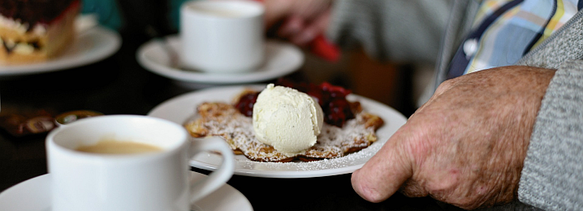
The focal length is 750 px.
- gripper opening for the scoop of vanilla ice cream: 5.5 cm
- max dimension of the white dessert plate located at x=277, y=170: 18.0 cm
- length estimate for the waffle: 15.8 cm
- distance from camera to the waffle: 58.0 cm
- the waffle located at x=262, y=152 to the scoop of vanilla ice cream located at x=287, y=119 dist: 3.2 cm
